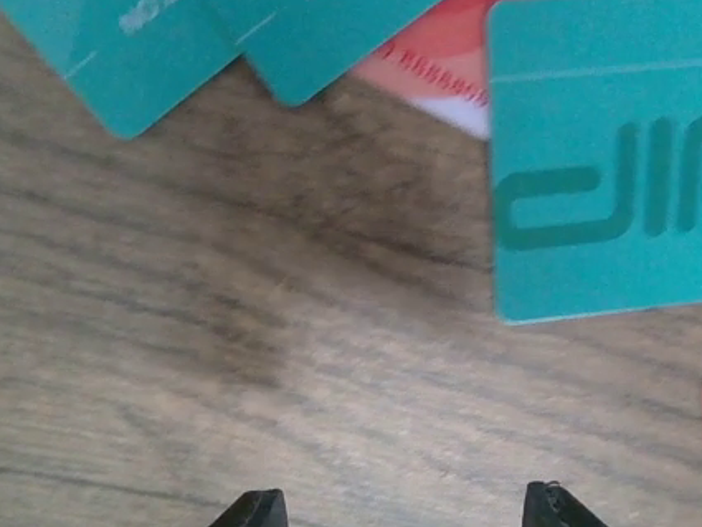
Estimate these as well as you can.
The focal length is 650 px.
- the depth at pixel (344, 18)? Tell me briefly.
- Measured from the camera, pixel (344, 18) is 0.096 m away.
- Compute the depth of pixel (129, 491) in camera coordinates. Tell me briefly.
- The distance between the lens and pixel (129, 491) is 0.120 m.
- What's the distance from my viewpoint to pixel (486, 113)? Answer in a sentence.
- The distance from the camera to pixel (486, 113) comes out to 0.103 m.
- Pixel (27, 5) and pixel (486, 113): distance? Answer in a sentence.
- The segment joining pixel (27, 5) and pixel (486, 113) has a length of 0.068 m.
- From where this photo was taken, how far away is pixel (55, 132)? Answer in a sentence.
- Relative to the camera, pixel (55, 132) sits at a depth of 0.101 m.
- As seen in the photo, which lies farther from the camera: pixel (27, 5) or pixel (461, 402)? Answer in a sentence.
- In terms of distance to the camera, between pixel (27, 5) and pixel (461, 402) the larger belongs to pixel (461, 402).
